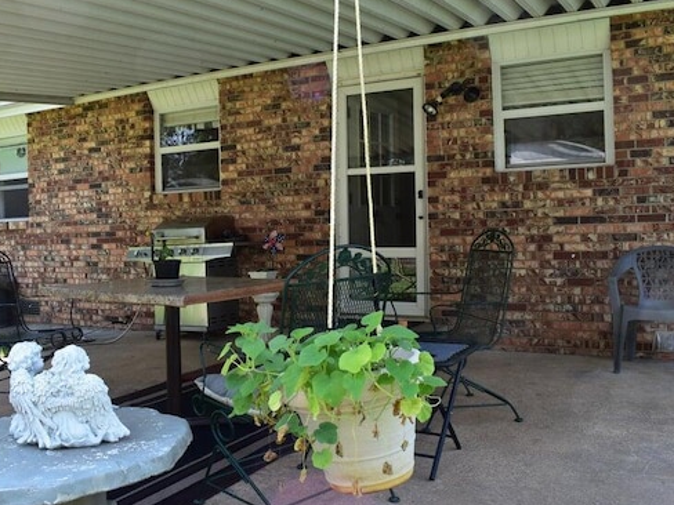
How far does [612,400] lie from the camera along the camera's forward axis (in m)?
3.91

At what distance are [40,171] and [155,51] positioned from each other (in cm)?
316

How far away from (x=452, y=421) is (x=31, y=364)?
2.36 meters

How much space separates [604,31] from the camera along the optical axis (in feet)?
16.5

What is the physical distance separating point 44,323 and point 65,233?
123cm

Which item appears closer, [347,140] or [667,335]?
[667,335]

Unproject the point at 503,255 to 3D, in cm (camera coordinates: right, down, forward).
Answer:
(92, 2, 358)

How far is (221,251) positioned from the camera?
6.03 meters

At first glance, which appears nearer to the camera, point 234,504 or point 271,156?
point 234,504

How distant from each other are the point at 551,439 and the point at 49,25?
14.9 feet

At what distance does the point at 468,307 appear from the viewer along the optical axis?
346 centimetres

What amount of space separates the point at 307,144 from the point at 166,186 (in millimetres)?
1998

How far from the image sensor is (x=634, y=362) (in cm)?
489

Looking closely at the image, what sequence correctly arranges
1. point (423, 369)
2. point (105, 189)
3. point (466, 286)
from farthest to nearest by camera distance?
point (105, 189)
point (466, 286)
point (423, 369)

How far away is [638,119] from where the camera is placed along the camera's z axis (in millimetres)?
4956

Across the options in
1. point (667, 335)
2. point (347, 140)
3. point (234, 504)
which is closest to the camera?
point (234, 504)

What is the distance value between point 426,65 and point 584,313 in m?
2.49

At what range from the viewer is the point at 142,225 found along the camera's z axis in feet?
23.6

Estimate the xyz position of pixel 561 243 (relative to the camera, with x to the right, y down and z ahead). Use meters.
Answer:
(1.80, -0.07, 5.20)

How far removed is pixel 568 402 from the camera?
3890 millimetres

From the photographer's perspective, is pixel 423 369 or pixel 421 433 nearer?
pixel 423 369

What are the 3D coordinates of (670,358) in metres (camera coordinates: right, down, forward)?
(2.50, 0.79, 4.92)

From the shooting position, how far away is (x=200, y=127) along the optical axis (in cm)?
698
